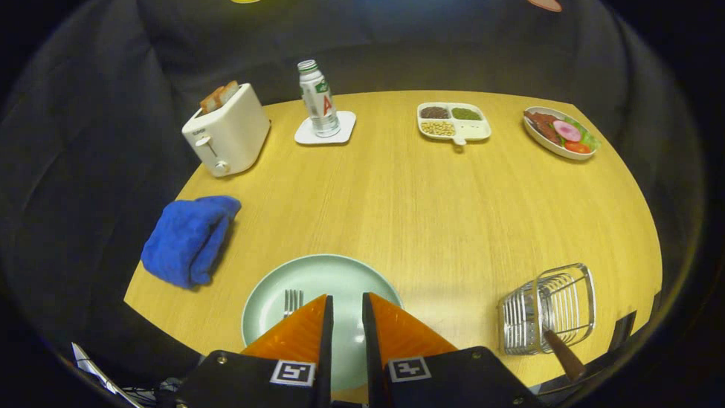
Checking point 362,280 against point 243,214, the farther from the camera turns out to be point 243,214.
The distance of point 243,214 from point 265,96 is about 549 mm.
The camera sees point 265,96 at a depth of 709 mm.
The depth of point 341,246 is 337 mm.
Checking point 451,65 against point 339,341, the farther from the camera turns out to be point 451,65.
